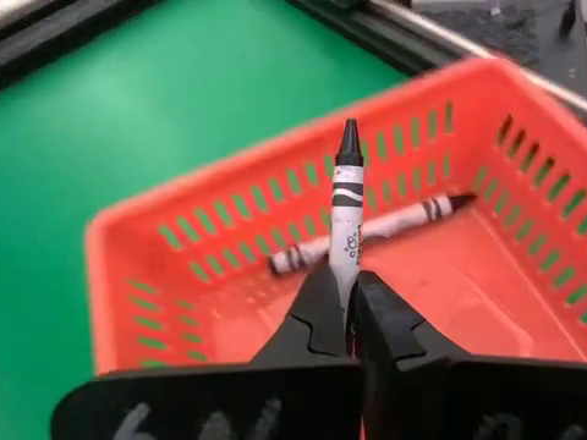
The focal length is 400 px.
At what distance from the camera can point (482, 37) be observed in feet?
1.99

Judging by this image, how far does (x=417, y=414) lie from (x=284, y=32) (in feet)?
0.88

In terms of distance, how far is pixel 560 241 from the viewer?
142 mm

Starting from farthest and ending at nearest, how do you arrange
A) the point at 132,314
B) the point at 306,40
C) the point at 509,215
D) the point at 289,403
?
the point at 306,40 → the point at 509,215 → the point at 132,314 → the point at 289,403

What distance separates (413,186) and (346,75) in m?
0.10

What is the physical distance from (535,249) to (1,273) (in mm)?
259

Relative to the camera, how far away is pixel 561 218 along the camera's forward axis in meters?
0.14

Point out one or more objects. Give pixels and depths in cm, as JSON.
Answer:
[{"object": "grey crayon", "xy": [346, 201], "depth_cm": 10.6}, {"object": "orange tray", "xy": [500, 281], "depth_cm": 15.5}]

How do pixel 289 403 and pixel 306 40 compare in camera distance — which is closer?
pixel 289 403

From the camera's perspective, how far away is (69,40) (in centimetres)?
30.7

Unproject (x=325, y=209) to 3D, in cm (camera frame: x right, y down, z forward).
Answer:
(1.4, -0.5, 17.3)

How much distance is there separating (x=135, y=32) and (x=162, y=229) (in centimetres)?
22.3

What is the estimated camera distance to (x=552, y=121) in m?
0.13

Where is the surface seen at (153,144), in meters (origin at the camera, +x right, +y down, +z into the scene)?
(-0.083, -0.045, 0.239)

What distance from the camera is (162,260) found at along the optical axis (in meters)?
0.16

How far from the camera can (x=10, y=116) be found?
11.11 inches

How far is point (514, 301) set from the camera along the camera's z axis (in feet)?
0.49

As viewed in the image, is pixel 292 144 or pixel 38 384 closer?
pixel 292 144
